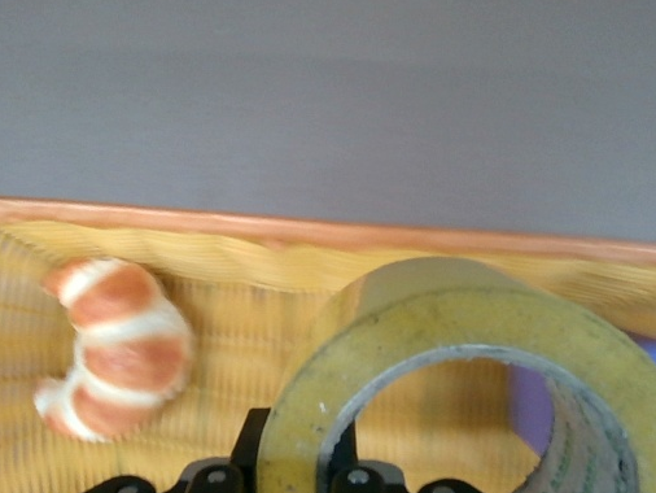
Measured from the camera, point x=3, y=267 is 259 mm away.
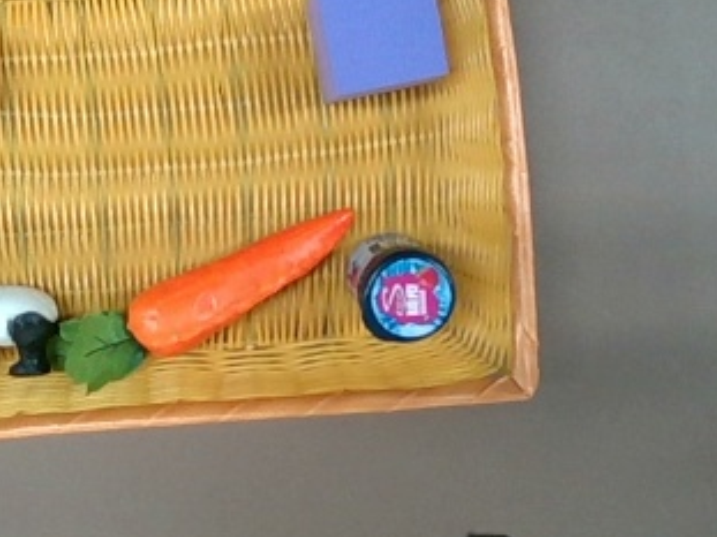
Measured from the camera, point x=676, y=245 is 564 mm away.
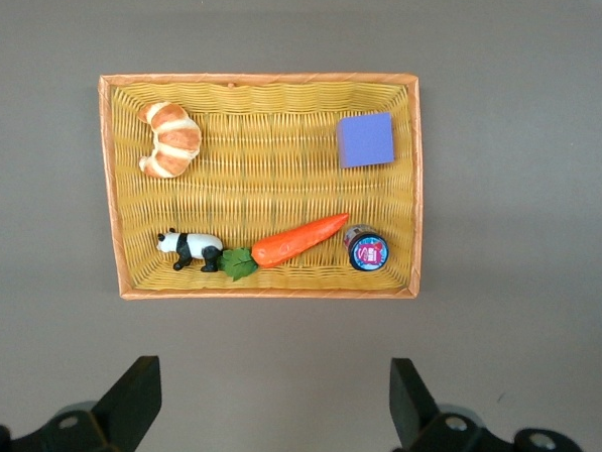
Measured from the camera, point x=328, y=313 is 576 mm away.
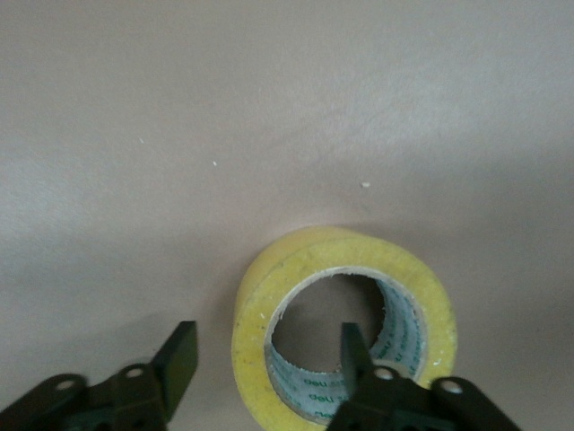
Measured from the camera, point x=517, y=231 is 223 mm away.
